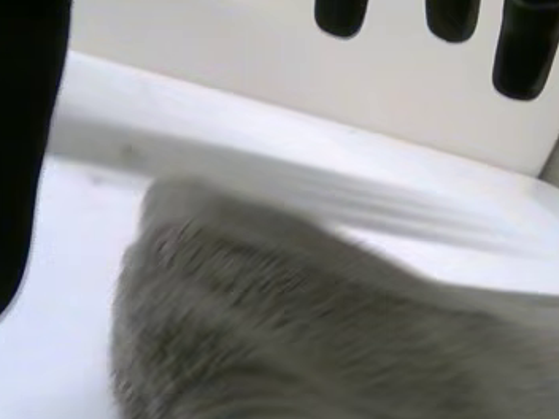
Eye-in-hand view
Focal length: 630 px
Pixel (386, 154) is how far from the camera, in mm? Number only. 599
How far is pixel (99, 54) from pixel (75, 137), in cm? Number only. 20.4
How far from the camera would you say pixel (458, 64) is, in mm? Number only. 677
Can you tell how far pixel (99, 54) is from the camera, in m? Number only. 0.568
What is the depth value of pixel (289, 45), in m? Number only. 0.613
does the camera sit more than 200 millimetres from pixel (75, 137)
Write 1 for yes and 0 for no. 1
